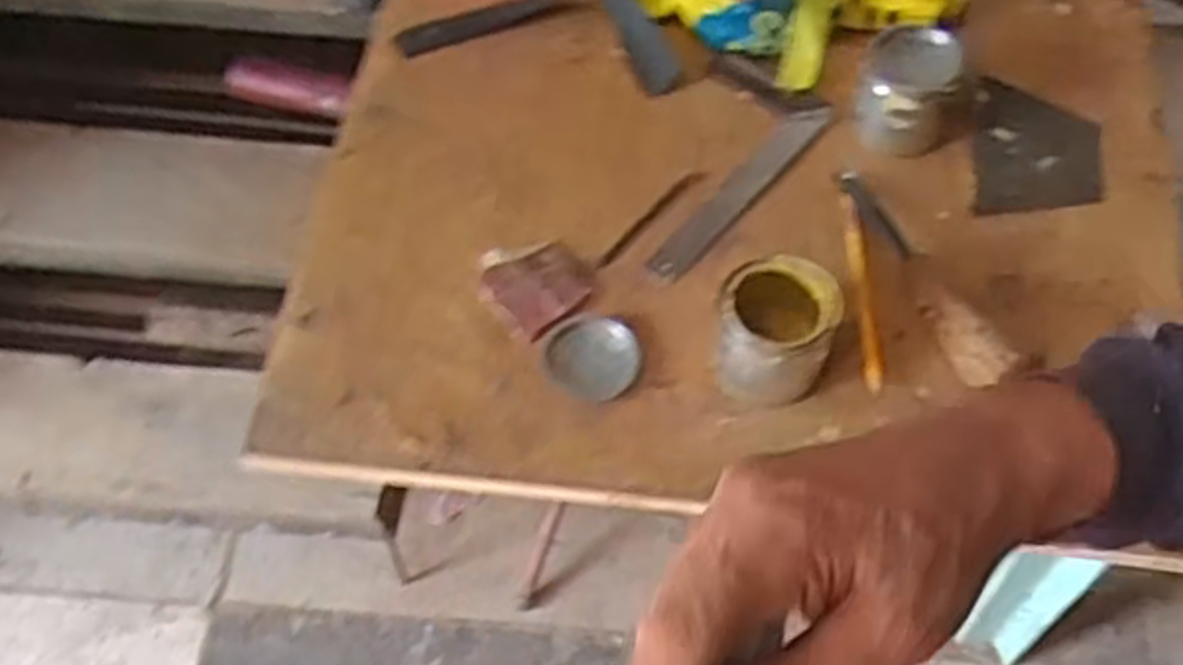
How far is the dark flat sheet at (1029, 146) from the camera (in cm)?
81.3
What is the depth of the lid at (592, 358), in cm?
72.0
